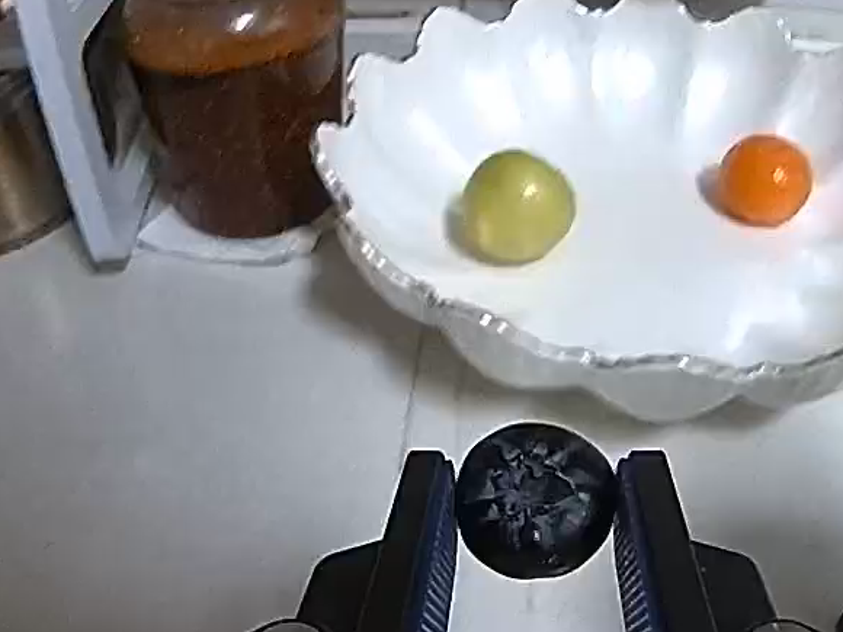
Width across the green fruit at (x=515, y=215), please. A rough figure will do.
45 mm.
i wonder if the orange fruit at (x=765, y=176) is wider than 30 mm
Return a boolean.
True
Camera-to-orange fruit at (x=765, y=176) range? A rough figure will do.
400 mm.
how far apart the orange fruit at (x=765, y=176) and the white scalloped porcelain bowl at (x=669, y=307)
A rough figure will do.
81 mm.
